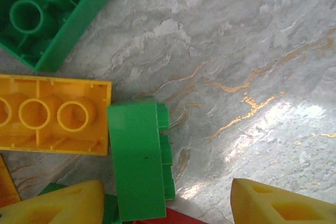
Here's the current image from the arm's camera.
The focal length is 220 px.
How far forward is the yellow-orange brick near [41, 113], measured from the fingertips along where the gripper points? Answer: 2.2 centimeters
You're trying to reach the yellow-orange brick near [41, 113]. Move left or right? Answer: left
